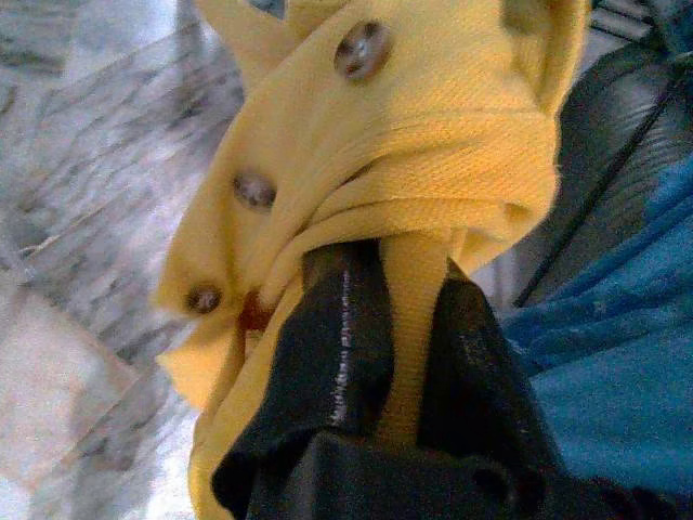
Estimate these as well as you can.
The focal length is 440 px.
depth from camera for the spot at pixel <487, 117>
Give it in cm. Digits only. 7.1
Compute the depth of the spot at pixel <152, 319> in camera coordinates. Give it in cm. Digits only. 74.2
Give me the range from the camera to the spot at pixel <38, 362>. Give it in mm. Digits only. 681
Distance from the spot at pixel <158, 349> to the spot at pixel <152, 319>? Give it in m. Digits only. 0.056
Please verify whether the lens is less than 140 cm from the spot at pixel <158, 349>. Yep.
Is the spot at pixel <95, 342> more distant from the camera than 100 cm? Nope.
